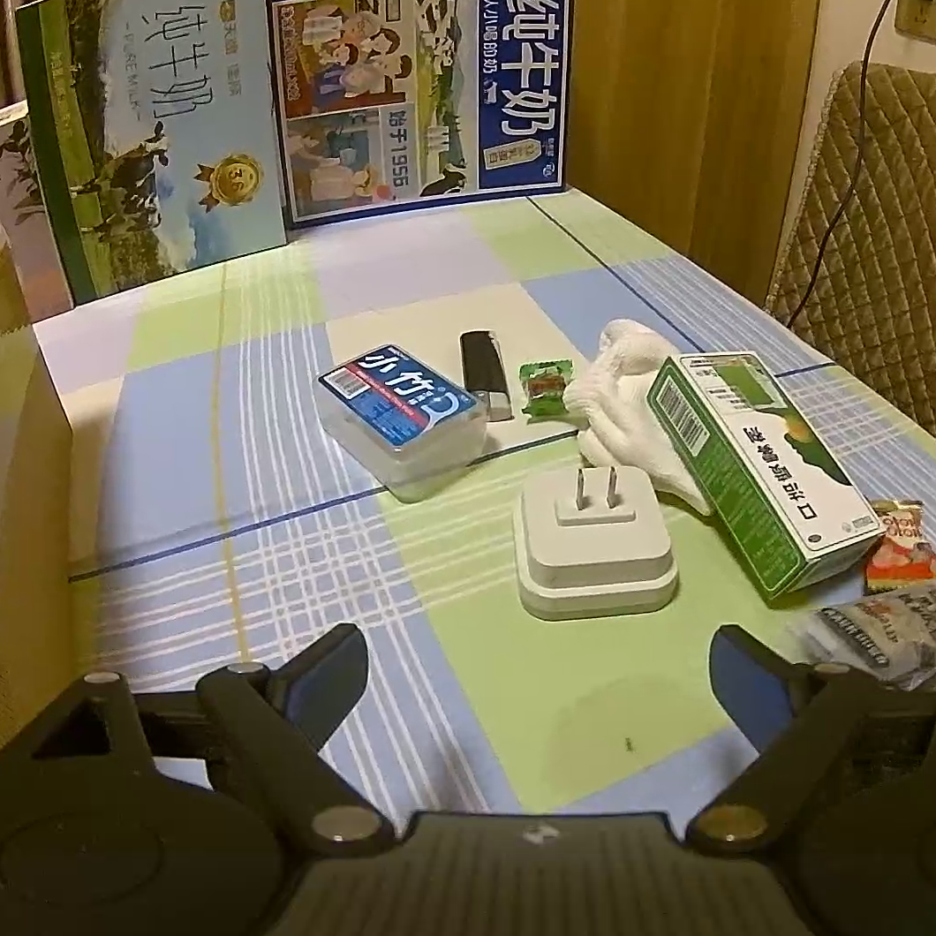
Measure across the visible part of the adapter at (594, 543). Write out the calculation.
True span ≈ 6.2 cm
Opposite edges: (588, 466), (601, 616)
Span in the image = √((601 − 588)² + (616 − 466)²) = 151 px
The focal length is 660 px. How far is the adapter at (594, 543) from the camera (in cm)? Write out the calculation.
Distance from the camera = focal length × true span ÷ span in the image = 660 × 6.2 ÷ 151 = 27.1 cm
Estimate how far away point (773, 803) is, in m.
0.06
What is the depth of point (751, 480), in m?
0.26
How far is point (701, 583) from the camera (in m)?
0.28
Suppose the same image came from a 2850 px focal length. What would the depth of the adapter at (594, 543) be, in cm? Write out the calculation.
Distance from the camera = focal length × true span ÷ span in the image = 2850 × 6.2 ÷ 151 = 117.0 cm
